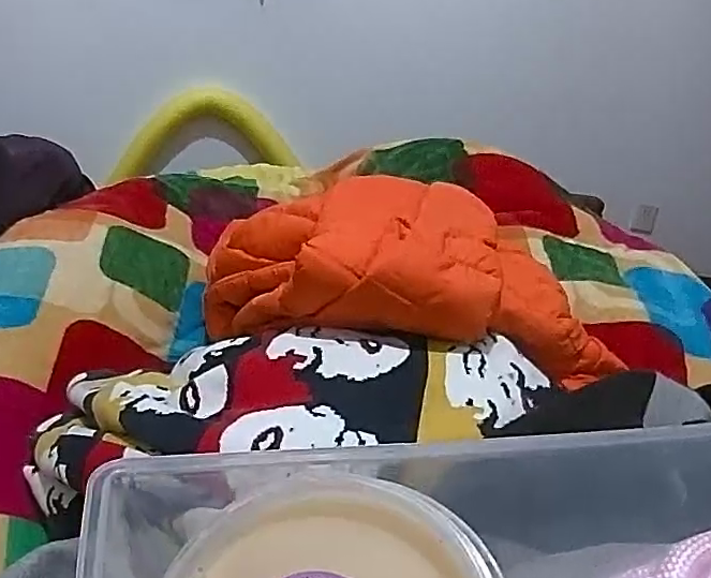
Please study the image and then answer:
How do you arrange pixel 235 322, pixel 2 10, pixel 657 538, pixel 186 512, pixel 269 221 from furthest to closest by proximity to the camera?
pixel 2 10
pixel 269 221
pixel 235 322
pixel 657 538
pixel 186 512

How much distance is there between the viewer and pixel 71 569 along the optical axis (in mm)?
310

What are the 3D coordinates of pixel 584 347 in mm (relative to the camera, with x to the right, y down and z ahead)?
(175, 39, 481)

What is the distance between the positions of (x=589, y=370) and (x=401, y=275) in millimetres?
188

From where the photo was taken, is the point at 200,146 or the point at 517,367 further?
the point at 200,146

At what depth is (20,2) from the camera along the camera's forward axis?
1.37 meters

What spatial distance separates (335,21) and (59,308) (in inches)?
47.10

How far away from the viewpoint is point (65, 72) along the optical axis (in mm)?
1481

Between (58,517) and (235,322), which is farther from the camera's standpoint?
(235,322)

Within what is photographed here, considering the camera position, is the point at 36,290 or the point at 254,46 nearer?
the point at 36,290

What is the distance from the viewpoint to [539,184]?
877mm

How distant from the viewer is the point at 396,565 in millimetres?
100

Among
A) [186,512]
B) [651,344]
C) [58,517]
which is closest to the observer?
[186,512]

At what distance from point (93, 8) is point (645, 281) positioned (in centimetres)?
136.7

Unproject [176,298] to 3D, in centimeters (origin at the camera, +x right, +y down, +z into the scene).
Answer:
(-19.8, 0.7, 71.9)

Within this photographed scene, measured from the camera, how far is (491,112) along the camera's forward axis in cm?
175.0

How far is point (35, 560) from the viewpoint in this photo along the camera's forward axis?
315 millimetres

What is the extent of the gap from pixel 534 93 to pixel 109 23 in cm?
111.3

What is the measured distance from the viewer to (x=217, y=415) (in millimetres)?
354

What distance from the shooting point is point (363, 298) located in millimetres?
389

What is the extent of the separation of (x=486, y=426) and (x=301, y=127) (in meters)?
1.43

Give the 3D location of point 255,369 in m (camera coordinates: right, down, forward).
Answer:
(-0.057, 0.045, 0.373)

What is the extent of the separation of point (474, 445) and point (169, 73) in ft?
5.19
